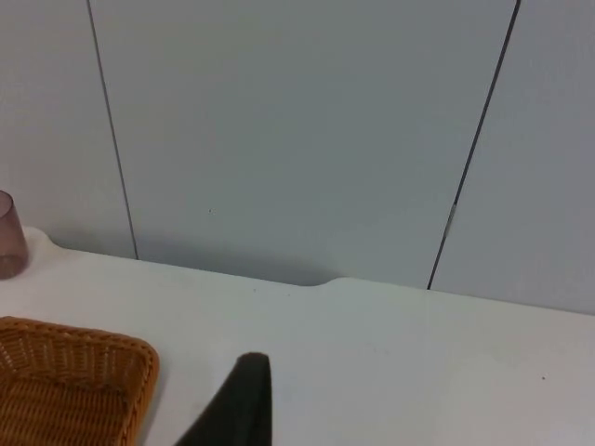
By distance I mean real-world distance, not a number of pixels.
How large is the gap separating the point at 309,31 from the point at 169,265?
40.0 centimetres

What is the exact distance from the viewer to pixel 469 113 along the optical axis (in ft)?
1.86

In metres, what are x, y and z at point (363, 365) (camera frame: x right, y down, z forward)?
(0.077, 0.146, 0.655)

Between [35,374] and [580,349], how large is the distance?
0.63 meters

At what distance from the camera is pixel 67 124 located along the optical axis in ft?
2.18

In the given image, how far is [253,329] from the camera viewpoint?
686mm

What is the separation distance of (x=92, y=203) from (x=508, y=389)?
1.833 feet

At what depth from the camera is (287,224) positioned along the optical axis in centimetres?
71.2

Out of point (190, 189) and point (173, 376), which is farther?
point (190, 189)

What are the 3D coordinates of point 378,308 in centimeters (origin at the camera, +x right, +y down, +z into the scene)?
(10.5, 8.9, 72.4)

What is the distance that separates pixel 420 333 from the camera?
0.70 metres

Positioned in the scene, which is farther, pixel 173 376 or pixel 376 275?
pixel 376 275

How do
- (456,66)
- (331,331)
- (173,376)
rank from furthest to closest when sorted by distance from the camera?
(331,331), (173,376), (456,66)

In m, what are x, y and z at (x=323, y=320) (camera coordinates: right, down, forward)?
(0.033, 0.101, 0.703)

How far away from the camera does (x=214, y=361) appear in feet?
2.12

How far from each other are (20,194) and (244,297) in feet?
1.07

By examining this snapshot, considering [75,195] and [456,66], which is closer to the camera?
[456,66]

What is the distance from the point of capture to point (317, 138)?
0.62 metres

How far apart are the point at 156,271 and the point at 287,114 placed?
289 millimetres

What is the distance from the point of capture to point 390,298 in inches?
29.12

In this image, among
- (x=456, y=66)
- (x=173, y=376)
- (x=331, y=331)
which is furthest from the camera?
(x=331, y=331)

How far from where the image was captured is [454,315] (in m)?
0.72
